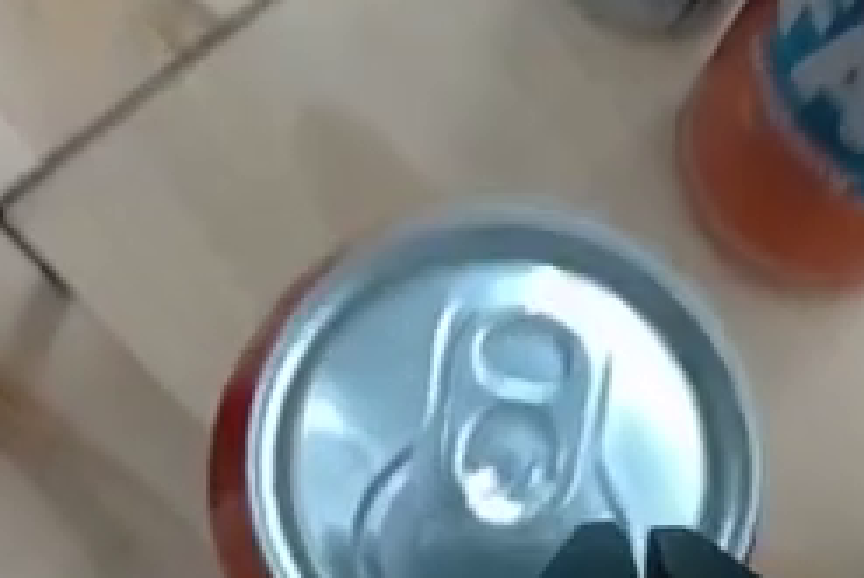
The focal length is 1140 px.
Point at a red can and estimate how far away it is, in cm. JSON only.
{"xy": [480, 485], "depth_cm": 11.7}
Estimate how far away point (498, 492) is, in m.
0.117
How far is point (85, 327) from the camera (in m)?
0.278
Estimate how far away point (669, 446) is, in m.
0.123
